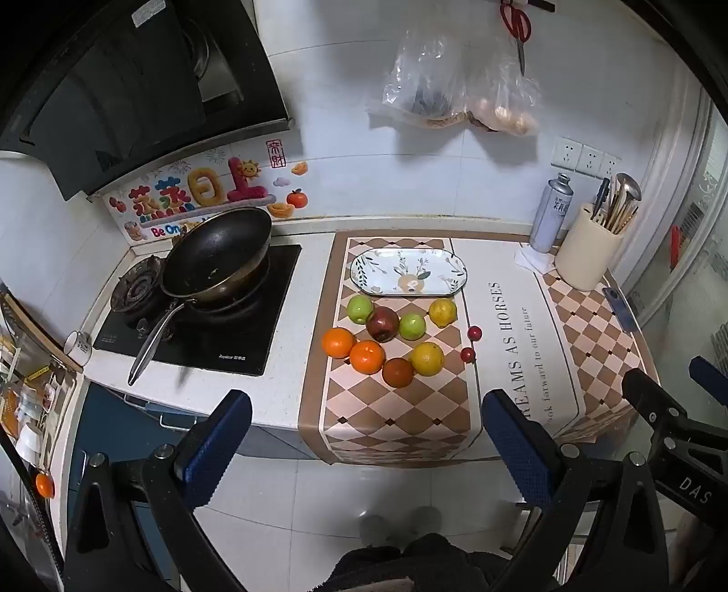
> Does point [143, 282] appear deeper in the image than point [293, 353]?
yes
> Which of point [406, 161] and point [495, 522] is at the front, depth-wise?
Closer: point [406, 161]
> In terms of depth, which comes first from the camera: point [528, 139] or point [279, 101]?
Point [279, 101] is closer to the camera.
